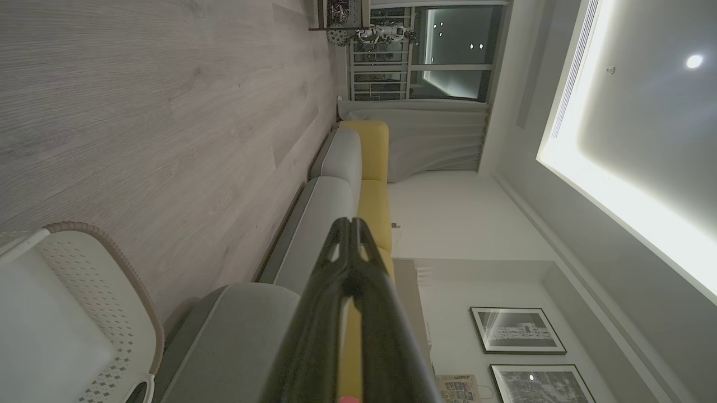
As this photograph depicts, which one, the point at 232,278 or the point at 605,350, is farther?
the point at 605,350

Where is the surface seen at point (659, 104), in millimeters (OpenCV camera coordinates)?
(2358, -677, 1996)

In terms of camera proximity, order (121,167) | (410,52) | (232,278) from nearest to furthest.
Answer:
(121,167)
(232,278)
(410,52)

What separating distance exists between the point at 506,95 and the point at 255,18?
3353 mm

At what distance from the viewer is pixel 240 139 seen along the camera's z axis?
3.317ft

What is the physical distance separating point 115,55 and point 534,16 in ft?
13.090

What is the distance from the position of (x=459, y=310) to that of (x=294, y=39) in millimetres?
2399

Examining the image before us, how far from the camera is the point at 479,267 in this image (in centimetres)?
250.4

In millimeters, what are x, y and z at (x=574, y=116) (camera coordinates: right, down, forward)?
(2311, -800, 2837)

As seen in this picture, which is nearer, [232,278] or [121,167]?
[121,167]

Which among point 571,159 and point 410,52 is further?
point 410,52

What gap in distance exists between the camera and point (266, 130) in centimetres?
126.4

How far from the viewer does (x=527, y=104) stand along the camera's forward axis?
3419mm

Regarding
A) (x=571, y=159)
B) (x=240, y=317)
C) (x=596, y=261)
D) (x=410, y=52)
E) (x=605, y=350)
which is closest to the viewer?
(x=240, y=317)

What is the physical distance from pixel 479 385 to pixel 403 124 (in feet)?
9.320

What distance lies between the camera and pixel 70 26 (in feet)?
1.358

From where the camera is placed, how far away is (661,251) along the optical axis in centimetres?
173.0

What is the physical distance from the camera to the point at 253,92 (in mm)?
1112

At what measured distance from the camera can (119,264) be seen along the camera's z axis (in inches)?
14.59

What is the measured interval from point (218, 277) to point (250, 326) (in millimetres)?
335

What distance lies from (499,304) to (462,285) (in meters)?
0.340

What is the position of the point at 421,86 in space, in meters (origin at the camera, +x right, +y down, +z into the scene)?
(0.877, -1.431, 3.706)

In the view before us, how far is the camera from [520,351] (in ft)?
6.582
